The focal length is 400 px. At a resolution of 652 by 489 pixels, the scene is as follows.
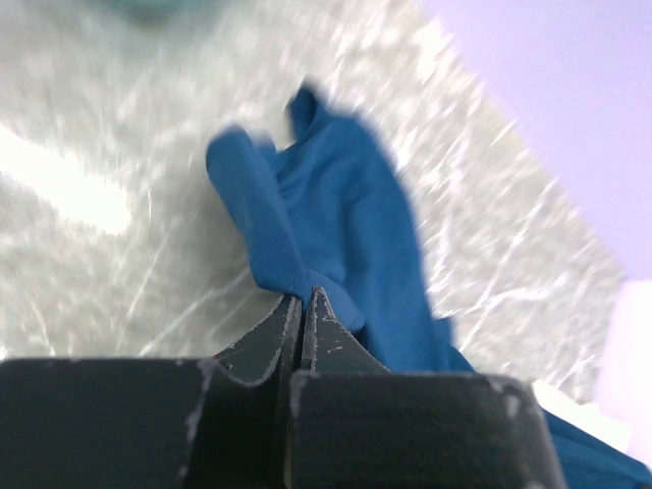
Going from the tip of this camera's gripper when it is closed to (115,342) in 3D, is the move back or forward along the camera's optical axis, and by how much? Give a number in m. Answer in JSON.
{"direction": "forward", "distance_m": 0.181}

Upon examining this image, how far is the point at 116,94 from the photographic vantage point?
338 millimetres

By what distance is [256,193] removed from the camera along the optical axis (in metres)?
0.226

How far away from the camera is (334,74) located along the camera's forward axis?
463 millimetres

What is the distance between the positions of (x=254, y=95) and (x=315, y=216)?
140 mm

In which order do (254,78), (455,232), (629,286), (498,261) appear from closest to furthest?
(254,78) < (455,232) < (498,261) < (629,286)

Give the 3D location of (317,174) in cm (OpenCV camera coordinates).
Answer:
(-0.7, -7.4, 40.8)

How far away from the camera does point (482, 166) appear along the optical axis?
60.7 centimetres

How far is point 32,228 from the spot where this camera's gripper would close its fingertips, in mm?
269

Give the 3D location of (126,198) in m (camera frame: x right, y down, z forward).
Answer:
(-0.169, -0.042, 0.339)

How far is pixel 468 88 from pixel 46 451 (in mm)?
665

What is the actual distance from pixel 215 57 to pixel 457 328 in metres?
0.455

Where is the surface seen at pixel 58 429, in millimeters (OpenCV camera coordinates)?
(-21, 14, 30)

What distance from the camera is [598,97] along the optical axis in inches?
21.80

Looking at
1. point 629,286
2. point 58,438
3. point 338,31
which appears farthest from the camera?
point 629,286

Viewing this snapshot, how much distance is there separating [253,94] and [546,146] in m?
0.517

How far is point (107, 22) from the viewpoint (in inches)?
13.26

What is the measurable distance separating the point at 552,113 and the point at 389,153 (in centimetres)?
30.0

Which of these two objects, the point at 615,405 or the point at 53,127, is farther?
the point at 615,405

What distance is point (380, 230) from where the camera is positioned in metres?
0.443

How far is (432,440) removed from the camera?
0.030m

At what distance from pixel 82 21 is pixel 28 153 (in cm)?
12.0

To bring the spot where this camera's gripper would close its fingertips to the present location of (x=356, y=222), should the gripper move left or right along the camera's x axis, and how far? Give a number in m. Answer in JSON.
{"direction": "right", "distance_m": 0.039}

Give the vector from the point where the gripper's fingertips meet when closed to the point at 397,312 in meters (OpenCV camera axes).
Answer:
(0.088, 0.055, 0.296)

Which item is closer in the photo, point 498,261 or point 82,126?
point 82,126

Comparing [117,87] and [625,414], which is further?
[625,414]

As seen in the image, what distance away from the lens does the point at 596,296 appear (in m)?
0.791
